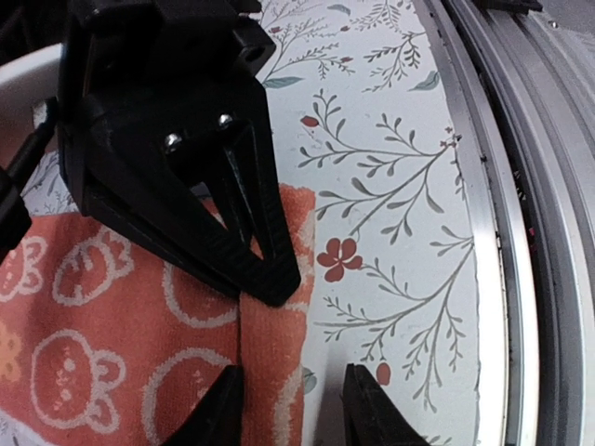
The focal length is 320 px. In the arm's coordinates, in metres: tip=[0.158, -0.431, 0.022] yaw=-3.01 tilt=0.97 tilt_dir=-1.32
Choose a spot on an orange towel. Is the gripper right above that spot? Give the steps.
Orange towel: pixel (116, 341)
Going straight down, the gripper lands at: (296, 378)
Error right in the image ~ -0.079 m
Error up in the image ~ 0.010 m
Image right, in the arm's axes = (cos(yaw), sin(yaw)) = (cos(-3.01), sin(-3.01)) = (-0.991, -0.131)
Image up, in the arm's axes = (-sin(yaw), cos(yaw)) = (0.131, -0.991)
Move = error right * image right + error up * image up = -0.079 * (-0.991, -0.131) + 0.010 * (0.131, -0.991) = (0.080, 0.000) m
Goal = tip + move = (0.158, -0.431) + (0.080, 0.000) = (0.238, -0.431) m
Distance to move = sqrt(0.080**2 + 0.000**2) = 0.080 m
Lined up (within 0.02 m)? 0.080 >= 0.02, so no
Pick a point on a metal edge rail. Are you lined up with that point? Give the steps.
Metal edge rail: pixel (509, 415)
Going straight down, the gripper lands at: (296, 378)
Error right in the image ~ 0.088 m
Error up in the image ~ -0.029 m
Image right, in the arm's axes = (cos(yaw), sin(yaw)) = (cos(-3.01), sin(-3.01)) = (-0.991, -0.131)
Image up, in the arm's axes = (-sin(yaw), cos(yaw)) = (0.131, -0.991)
Move = error right * image right + error up * image up = 0.088 * (-0.991, -0.131) + (-0.029) * (0.131, -0.991) = (-0.091, 0.017) m
Goal = tip + move = (0.158, -0.431) + (-0.091, 0.017) = (0.067, -0.414) m
Distance to move = sqrt((-0.091)**2 + 0.017**2) = 0.093 m
Lined up (within 0.02 m)? 0.093 >= 0.02, so no
